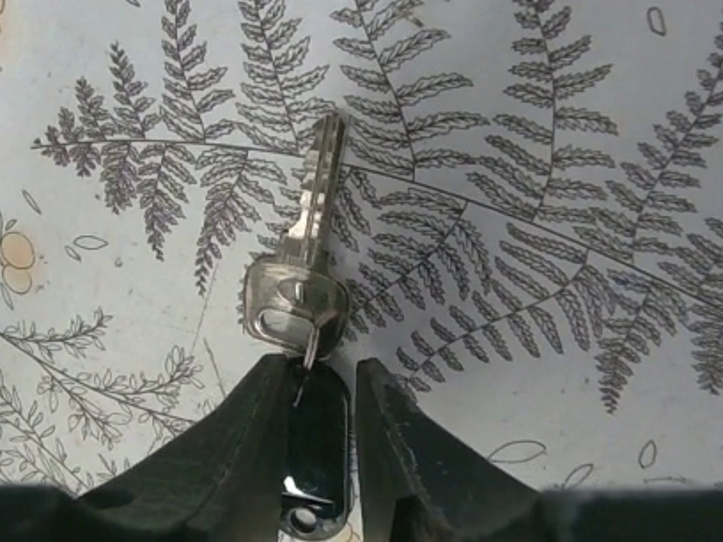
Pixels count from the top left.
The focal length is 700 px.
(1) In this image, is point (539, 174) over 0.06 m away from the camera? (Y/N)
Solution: Y
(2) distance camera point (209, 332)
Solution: 0.160 m
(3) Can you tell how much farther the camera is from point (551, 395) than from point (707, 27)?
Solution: 0.024 m
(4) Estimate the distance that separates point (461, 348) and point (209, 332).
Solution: 0.058 m
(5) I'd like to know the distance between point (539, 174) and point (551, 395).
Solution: 0.046 m
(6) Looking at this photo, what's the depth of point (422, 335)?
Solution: 0.148 m
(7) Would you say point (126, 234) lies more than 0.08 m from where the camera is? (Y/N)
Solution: Y
